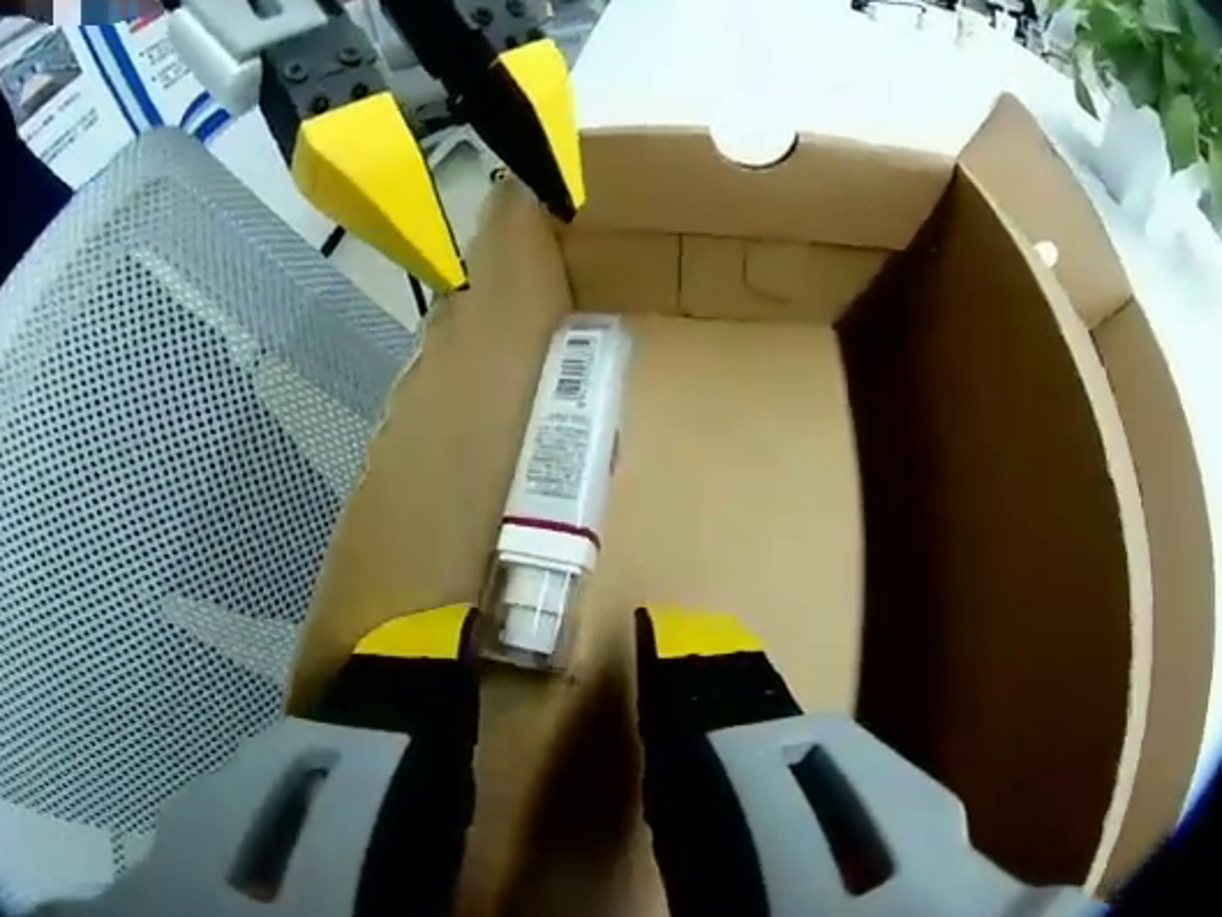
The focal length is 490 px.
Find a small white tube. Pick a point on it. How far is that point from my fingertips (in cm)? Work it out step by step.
Where the fingertips would meet: pixel (594, 594), depth: about 12.8 cm
Small white tube: pixel (548, 543), depth: about 13.0 cm
Forward = object depth - fingertip depth = 13.0 - 12.8 = 0.2 cm
Right of the fingertips: about -1.3 cm
Down from the fingertips: about -1.5 cm
Distance = sqrt(forward^2 + right^2 + down^2) = sqrt(0.2^2 + (-1.3)^2 + (-1.5)^2) = 2.0 cm
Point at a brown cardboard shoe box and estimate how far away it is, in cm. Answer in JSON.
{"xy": [908, 456], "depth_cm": 14.2}
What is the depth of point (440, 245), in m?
0.096
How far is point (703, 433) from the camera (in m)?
0.171
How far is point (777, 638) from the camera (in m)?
0.125
